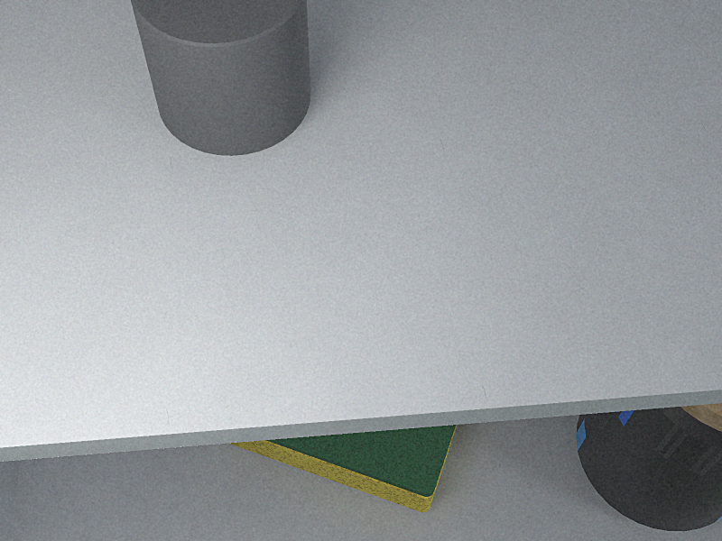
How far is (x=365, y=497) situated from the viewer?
0.47m

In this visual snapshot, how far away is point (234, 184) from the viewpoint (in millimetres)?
296

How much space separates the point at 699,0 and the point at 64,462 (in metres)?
0.36

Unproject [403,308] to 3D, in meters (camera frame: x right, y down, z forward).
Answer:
(0.012, 0.011, 0.274)

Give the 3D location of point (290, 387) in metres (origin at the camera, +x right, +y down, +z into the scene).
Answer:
(-0.019, 0.032, 0.261)

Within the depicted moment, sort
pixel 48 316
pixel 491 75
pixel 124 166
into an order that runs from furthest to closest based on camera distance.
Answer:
pixel 491 75
pixel 124 166
pixel 48 316

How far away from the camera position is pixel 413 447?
44.8cm

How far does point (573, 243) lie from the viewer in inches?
11.29

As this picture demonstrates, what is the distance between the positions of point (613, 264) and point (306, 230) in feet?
0.30

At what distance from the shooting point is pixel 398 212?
0.29m

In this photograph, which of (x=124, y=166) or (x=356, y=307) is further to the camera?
(x=124, y=166)

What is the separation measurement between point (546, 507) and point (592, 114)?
0.745 feet

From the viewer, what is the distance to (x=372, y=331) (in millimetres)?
271

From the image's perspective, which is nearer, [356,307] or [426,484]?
[356,307]

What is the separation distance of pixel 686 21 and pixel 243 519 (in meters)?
0.30

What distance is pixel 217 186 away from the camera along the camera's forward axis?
0.30 m

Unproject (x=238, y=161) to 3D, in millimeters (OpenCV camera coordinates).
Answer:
(-39, -34, 301)

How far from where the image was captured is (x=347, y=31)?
0.33 meters

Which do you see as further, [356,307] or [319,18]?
[319,18]

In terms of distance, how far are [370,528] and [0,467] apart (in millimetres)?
176

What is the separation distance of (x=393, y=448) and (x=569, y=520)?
9.5cm

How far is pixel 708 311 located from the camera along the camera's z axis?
27.5 centimetres

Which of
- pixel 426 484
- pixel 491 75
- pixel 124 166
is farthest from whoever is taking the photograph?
pixel 426 484
